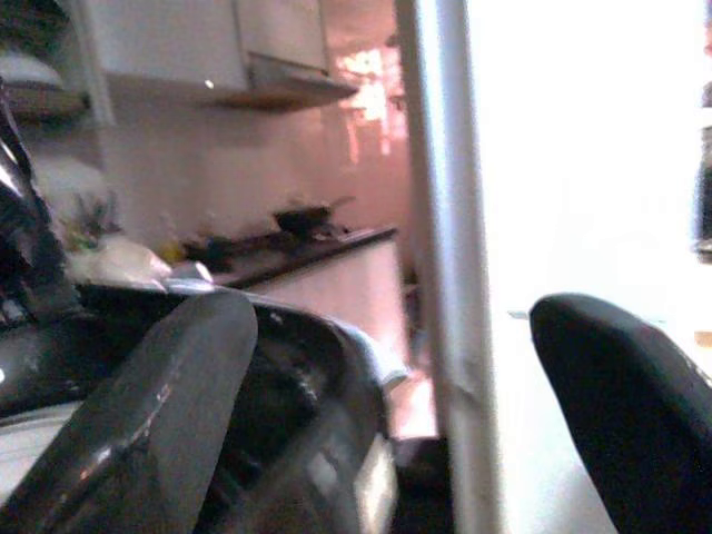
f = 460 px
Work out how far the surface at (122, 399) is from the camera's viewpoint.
The surface at (122, 399) lies at roughly 6.1 cm from the camera.
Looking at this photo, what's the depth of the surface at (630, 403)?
Judging by eye, the surface at (630, 403) is 7.1 cm from the camera.
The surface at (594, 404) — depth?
The distance between the lens and the surface at (594, 404) is 8.0 cm.
